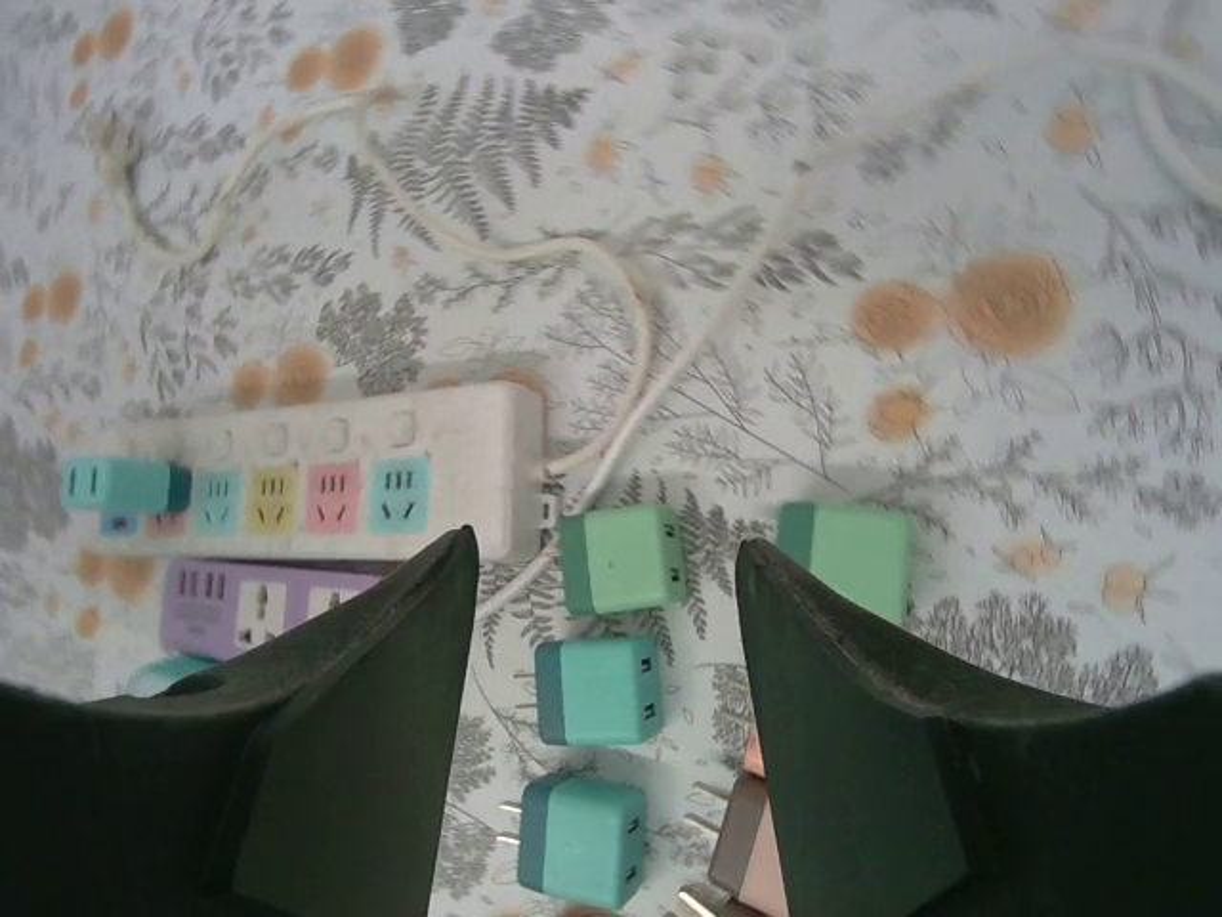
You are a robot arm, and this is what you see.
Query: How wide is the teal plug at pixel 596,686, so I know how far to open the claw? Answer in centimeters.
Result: Around 5.0 cm.
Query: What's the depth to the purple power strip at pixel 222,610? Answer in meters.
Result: Around 0.386 m.
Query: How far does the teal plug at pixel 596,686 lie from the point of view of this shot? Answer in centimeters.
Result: Around 29.5 cm.
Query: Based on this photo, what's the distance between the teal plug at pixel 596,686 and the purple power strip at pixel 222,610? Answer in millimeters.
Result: Around 217 mm.
